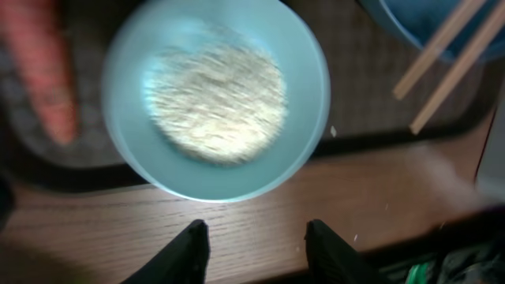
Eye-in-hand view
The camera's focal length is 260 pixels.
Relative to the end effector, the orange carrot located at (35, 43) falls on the left.
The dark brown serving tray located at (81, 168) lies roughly fourteen centimetres from the fingertips.
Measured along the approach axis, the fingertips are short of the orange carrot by seven centimetres.
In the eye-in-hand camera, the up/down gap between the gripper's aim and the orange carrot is six centimetres up.
